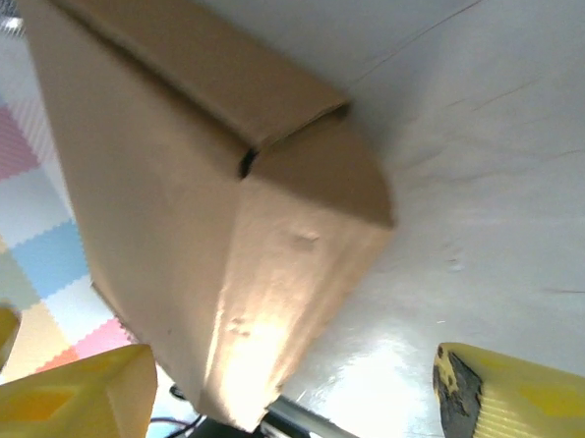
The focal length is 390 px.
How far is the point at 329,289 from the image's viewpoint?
0.146 metres

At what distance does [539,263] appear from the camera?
0.135 m

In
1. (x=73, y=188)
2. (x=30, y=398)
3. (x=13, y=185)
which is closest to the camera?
(x=30, y=398)

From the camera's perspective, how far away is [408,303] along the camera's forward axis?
18.5 cm

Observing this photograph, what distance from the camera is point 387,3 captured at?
0.125 metres

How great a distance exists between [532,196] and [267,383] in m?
0.169

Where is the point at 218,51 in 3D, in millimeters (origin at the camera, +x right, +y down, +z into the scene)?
(-28, -64, 147)

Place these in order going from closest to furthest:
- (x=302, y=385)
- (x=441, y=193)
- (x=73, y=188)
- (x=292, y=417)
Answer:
(x=441, y=193)
(x=73, y=188)
(x=302, y=385)
(x=292, y=417)

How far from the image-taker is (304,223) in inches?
4.91

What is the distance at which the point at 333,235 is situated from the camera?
0.409ft

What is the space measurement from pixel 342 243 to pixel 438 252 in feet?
0.183

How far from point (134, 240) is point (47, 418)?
16.8 cm

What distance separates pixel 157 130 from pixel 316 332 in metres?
0.108

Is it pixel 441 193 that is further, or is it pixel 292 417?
pixel 292 417

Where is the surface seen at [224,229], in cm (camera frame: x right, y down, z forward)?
(-2.5, 0.4, 14.1)

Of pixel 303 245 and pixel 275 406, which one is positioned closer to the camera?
pixel 303 245

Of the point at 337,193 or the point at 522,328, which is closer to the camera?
the point at 337,193

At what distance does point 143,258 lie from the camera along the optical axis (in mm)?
225

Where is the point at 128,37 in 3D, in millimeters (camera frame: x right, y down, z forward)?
(-59, -66, 138)

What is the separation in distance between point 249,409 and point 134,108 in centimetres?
20.9

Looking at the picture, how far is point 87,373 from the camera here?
0.247 ft

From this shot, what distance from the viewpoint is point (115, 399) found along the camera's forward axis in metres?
0.075
